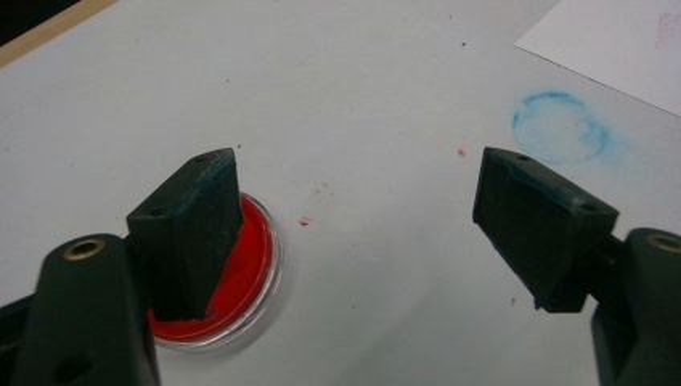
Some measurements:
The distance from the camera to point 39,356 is 0.049 metres.
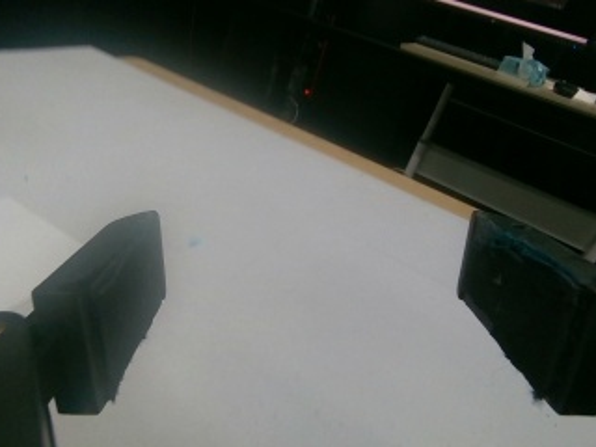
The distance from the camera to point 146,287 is 0.087 metres.
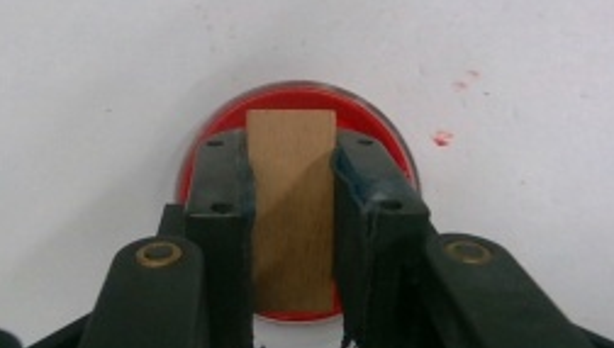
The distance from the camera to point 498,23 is 0.185 metres.
